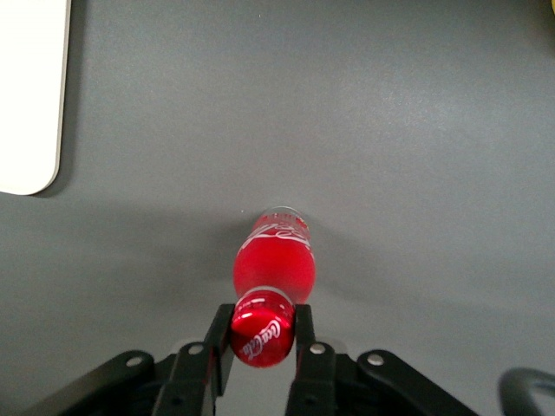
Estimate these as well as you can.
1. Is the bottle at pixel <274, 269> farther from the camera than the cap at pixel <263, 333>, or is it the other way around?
the bottle
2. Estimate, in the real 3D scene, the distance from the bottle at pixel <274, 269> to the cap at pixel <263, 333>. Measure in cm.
approximately 5.2cm
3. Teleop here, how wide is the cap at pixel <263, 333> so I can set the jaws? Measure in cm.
approximately 2.5cm
